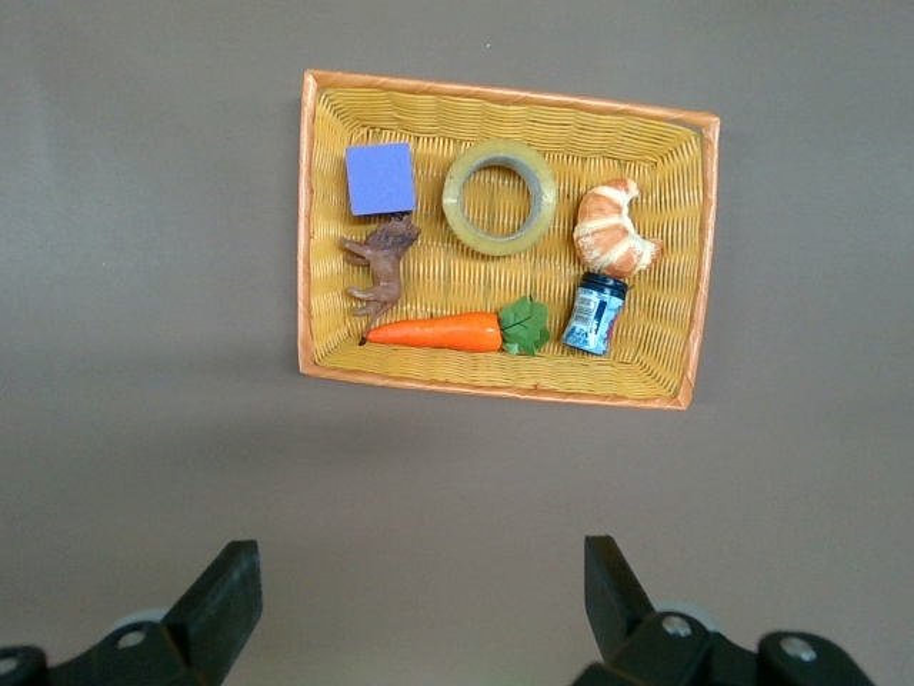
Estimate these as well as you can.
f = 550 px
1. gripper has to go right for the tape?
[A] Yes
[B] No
[A] Yes
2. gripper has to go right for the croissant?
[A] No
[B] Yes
[B] Yes
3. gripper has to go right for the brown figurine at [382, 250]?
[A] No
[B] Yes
[A] No
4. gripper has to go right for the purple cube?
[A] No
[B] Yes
[A] No
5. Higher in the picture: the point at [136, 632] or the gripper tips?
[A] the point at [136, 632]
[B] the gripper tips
[B] the gripper tips
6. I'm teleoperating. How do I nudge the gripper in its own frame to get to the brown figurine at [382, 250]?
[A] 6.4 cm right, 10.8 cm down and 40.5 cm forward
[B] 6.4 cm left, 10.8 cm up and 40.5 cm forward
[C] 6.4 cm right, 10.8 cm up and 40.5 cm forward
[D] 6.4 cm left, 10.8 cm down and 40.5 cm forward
[B] 6.4 cm left, 10.8 cm up and 40.5 cm forward
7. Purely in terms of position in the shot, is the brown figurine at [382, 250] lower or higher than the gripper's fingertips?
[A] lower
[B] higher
[B] higher
